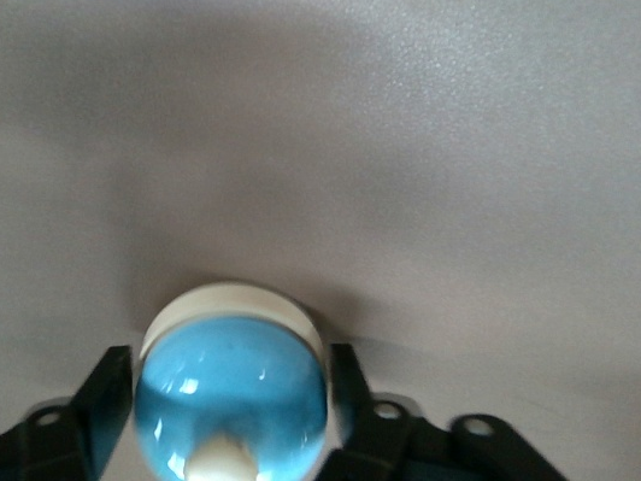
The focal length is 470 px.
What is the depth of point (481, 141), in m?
0.133
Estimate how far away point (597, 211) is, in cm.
13.7
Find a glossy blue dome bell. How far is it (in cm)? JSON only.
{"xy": [231, 394], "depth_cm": 12.1}
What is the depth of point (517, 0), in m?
0.122
